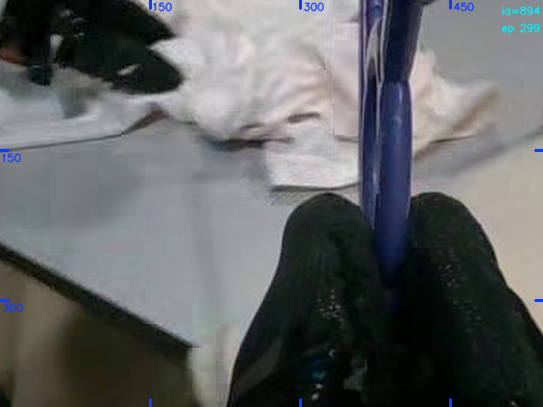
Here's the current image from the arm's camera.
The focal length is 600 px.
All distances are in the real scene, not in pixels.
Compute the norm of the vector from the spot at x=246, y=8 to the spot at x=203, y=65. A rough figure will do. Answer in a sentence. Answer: A string stretched from the spot at x=246, y=8 to the spot at x=203, y=65 would measure 72mm.
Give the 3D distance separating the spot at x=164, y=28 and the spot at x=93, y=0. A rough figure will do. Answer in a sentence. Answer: The Euclidean distance from the spot at x=164, y=28 to the spot at x=93, y=0 measures 58mm.
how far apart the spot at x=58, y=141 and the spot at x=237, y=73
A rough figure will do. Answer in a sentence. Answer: From the spot at x=58, y=141 to the spot at x=237, y=73 it is 110mm.
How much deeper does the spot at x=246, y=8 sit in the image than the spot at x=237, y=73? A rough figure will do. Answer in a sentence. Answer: Behind the spot at x=237, y=73, at a greater camera distance, sits the spot at x=246, y=8, by 65mm.
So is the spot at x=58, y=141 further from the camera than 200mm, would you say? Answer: yes
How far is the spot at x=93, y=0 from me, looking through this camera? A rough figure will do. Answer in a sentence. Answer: The depth of the spot at x=93, y=0 is 336mm.
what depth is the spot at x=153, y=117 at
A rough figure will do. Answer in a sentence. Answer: From where the picture was taken, the spot at x=153, y=117 is about 359mm away.
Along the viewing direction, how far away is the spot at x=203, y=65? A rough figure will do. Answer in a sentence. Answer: The distance from the camera to the spot at x=203, y=65 is 375mm.
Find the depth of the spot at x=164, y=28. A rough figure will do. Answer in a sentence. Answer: The spot at x=164, y=28 has a depth from the camera of 385mm.
